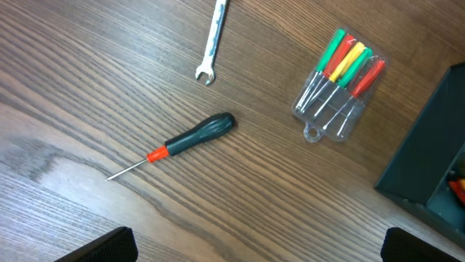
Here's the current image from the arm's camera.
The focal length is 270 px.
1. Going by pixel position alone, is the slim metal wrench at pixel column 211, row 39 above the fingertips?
yes
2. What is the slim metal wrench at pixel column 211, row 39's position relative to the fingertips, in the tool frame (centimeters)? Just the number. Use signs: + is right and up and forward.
(-5.3, 5.0, 23.1)
